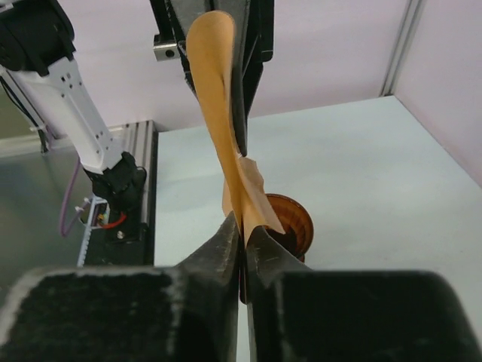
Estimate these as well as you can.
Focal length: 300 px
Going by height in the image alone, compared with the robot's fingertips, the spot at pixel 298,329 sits lower.
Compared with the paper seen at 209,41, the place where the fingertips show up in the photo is lower.
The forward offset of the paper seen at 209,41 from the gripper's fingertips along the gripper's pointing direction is 0.044m.
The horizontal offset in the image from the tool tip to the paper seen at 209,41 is 0.014m left.
